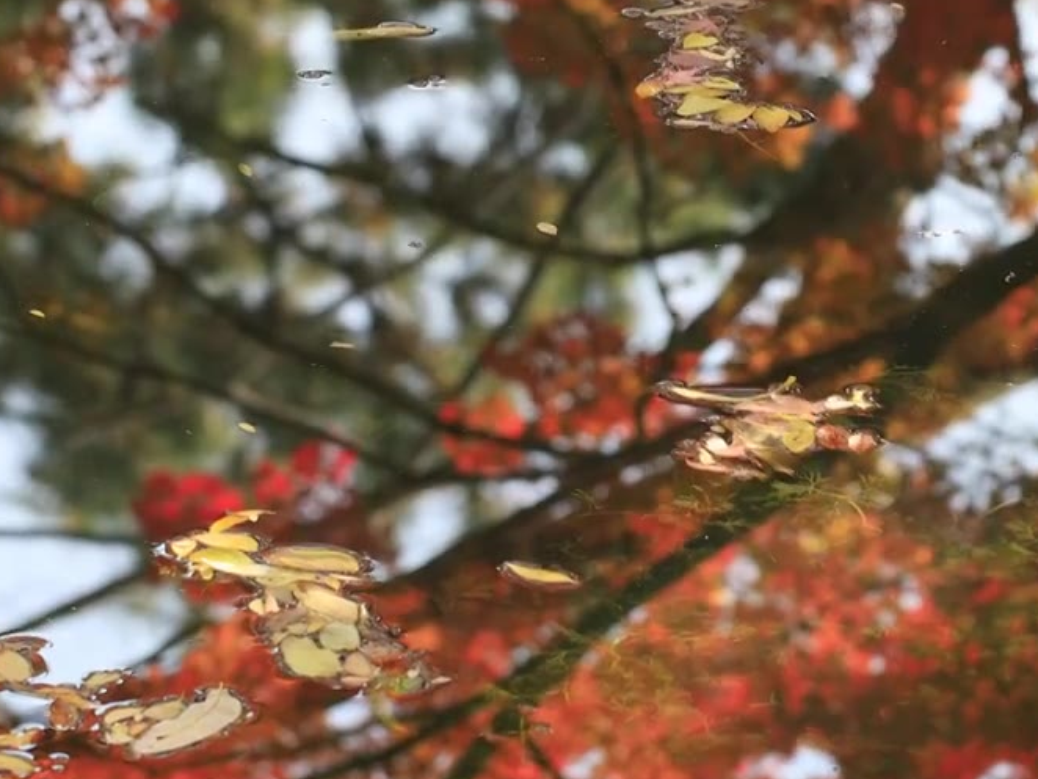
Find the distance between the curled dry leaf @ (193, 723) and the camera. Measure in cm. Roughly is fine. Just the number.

115

